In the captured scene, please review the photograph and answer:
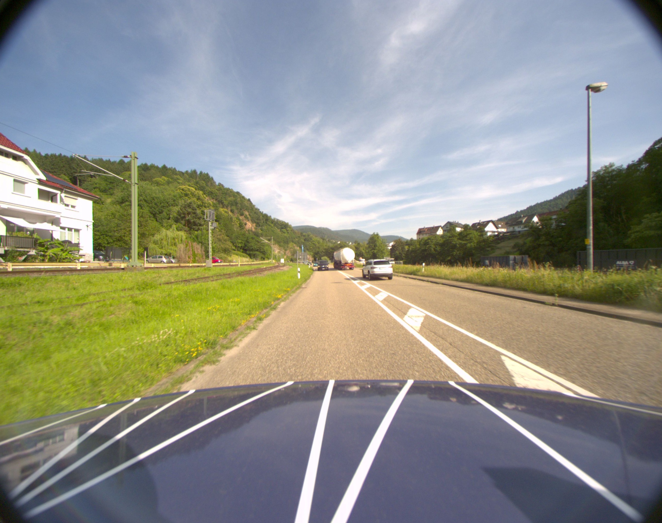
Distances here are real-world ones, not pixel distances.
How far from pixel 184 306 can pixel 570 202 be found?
111994mm

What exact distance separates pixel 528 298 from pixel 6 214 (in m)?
39.2

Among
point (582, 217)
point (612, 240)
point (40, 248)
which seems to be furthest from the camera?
point (582, 217)

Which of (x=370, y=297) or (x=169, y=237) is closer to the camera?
(x=370, y=297)

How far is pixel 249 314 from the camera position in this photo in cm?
677

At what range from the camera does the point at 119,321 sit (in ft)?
18.7

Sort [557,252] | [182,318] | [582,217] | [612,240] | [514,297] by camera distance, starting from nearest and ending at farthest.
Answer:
[182,318] < [514,297] < [612,240] < [582,217] < [557,252]

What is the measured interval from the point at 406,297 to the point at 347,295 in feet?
9.21

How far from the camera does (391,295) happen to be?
36.5 ft

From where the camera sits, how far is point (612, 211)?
66849mm

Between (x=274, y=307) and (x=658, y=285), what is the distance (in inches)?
434

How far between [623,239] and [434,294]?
90.2 m

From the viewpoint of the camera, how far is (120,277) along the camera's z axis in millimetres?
12433

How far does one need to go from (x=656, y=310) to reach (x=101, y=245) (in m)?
61.8

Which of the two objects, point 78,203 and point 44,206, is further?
point 78,203

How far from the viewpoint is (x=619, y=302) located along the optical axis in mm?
6322

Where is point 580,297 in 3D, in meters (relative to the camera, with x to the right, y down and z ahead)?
(7.91, 1.07, 7.41)

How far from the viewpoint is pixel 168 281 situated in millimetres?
14108

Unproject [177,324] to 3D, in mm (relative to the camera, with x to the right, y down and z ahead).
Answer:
(-4019, 1551, 6019)

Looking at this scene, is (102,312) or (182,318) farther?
(182,318)

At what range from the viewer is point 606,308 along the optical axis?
6.36 m

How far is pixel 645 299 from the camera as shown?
6.09 meters

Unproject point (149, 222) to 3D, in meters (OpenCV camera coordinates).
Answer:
(-41.55, -9.36, 52.83)
